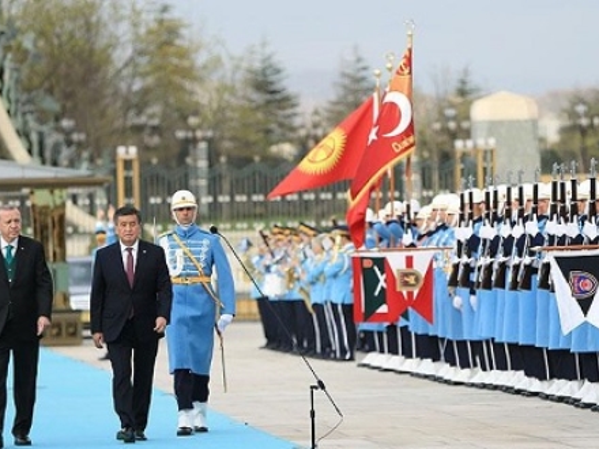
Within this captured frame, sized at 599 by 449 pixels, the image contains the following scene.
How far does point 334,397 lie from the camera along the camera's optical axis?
877 inches

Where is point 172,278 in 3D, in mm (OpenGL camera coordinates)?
(-966, -408, -18341)

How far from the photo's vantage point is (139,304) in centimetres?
1763

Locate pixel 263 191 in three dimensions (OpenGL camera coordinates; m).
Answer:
(-0.74, 0.69, -49.59)

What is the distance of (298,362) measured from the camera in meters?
29.2

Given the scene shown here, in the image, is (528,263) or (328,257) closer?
(528,263)

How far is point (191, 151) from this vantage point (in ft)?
225

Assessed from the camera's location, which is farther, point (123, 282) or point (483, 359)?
point (483, 359)

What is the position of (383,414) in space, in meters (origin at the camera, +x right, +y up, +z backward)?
(0.69, -1.57, -19.86)

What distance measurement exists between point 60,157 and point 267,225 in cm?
1157

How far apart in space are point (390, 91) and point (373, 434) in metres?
9.39

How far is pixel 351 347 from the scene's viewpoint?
29181 millimetres

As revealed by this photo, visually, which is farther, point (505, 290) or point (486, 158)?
point (486, 158)

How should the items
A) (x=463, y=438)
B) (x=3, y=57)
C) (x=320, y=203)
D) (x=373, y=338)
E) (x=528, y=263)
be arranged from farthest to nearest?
(x=3, y=57) → (x=320, y=203) → (x=373, y=338) → (x=528, y=263) → (x=463, y=438)

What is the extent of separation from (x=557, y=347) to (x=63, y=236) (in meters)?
17.5

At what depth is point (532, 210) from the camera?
2125cm

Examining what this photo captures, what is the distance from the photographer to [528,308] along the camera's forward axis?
833 inches

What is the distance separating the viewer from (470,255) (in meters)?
23.0

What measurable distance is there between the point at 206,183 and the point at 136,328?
31653mm

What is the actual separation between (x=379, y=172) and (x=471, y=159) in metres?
30.7

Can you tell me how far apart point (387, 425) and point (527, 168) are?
38.9m

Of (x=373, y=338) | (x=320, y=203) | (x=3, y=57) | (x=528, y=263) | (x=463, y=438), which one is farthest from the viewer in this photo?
(x=3, y=57)

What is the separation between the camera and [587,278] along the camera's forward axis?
19139 mm
